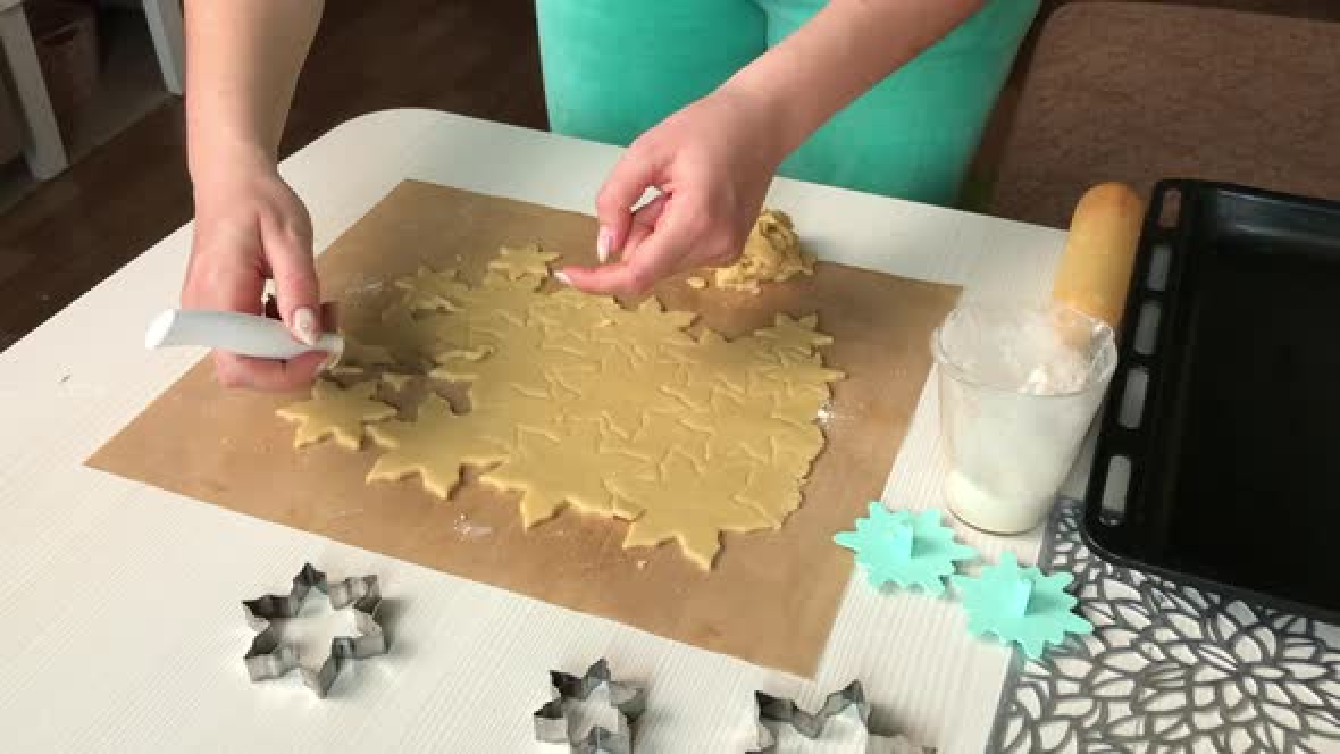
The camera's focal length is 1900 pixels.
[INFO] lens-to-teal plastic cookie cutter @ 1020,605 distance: 92.0 cm.
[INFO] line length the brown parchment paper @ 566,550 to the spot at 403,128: 46.0 cm.
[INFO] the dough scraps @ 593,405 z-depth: 104.3 cm.
